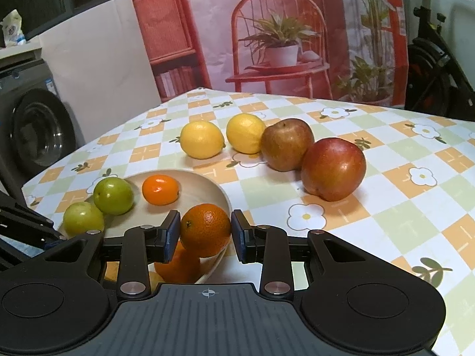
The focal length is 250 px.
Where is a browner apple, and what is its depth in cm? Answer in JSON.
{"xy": [288, 144], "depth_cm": 25.8}
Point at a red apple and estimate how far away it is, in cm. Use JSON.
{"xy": [334, 168], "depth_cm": 19.8}
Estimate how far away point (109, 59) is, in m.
1.16
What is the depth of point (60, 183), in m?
0.40
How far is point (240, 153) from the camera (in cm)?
35.0
